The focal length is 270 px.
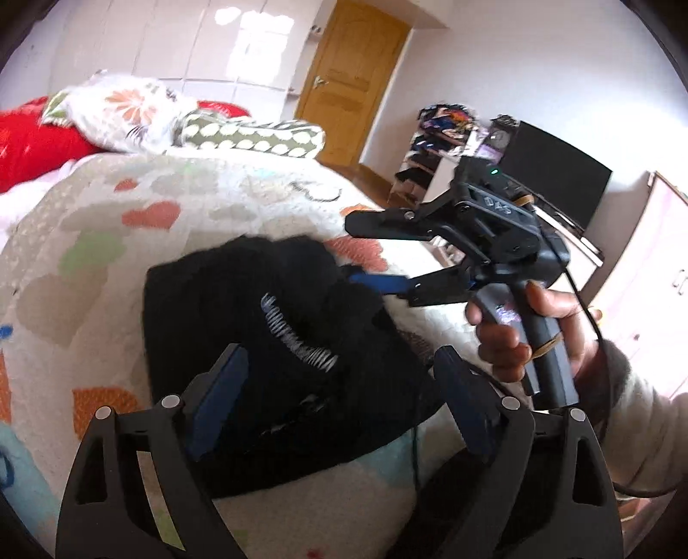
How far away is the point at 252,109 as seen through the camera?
1688 mm

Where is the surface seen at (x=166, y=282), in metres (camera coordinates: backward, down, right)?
(-0.192, 0.001, -0.149)

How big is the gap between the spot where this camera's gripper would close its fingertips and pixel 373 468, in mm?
99

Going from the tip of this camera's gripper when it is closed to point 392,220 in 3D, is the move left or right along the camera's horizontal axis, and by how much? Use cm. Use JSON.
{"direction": "right", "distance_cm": 3.1}

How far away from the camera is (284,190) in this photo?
47.3cm

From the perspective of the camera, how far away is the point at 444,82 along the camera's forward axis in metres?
1.856

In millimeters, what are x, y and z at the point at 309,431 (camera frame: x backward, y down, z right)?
(-150, 96, -20)

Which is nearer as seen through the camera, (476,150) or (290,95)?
(476,150)

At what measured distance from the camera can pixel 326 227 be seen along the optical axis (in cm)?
39.7

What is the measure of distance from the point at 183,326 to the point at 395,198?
2416 millimetres

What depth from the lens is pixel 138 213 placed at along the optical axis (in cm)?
28.7

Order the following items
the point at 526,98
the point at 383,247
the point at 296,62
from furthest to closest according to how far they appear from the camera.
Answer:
the point at 296,62, the point at 526,98, the point at 383,247

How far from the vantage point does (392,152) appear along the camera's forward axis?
8.618 feet

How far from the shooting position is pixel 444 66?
5.881 feet

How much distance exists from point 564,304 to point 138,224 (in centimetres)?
46.1

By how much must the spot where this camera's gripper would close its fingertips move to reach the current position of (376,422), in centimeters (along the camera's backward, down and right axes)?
(-3.9, 6.6, 2.6)

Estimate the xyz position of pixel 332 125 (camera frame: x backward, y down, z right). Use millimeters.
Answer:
(-2652, -1773, -90)

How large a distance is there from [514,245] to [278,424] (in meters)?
0.189

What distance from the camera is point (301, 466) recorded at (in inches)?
5.34

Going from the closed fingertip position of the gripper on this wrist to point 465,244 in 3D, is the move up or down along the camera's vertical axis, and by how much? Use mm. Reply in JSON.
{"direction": "up", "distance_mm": 59}

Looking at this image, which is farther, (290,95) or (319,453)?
(290,95)

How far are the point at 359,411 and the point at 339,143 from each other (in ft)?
10.442

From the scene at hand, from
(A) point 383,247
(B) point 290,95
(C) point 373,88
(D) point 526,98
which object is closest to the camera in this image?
(A) point 383,247

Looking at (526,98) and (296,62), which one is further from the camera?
(296,62)

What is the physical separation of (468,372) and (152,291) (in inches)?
9.08

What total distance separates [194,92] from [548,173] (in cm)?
246.8

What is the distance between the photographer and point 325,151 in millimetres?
2841
